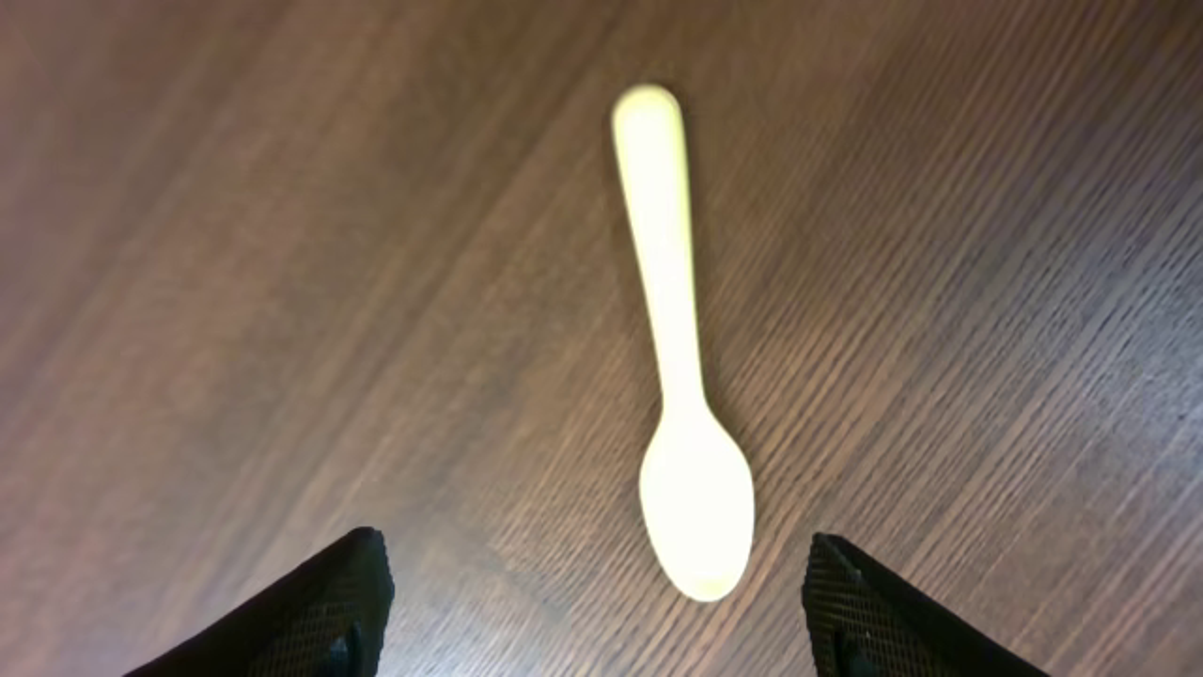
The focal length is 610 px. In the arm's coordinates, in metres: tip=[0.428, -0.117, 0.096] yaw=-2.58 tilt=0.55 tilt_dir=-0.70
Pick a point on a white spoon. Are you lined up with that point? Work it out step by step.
White spoon: pixel (696, 476)
Going straight down, the gripper lands at: (653, 476)
Offset right in the image: about 0.013 m
Offset up in the image: about 0.000 m
Image right, in the arm's axes = (cos(yaw), sin(yaw)) = (cos(-2.58), sin(-2.58)) = (-0.846, -0.533)
Image up, in the arm's axes = (-sin(yaw), cos(yaw)) = (0.533, -0.846)
Move = offset right * image right + offset up * image up = 0.013 * (-0.846, -0.533) + 0.000 * (0.533, -0.846) = (-0.011, -0.007) m
Target = tip + move = (0.428, -0.117) + (-0.011, -0.007) = (0.417, -0.124) m
Distance to move = sqrt((-0.011)^2 + (-0.007)^2) = 0.013 m
Lined up (within 0.02 m)? 0.013 < 0.02, so yes
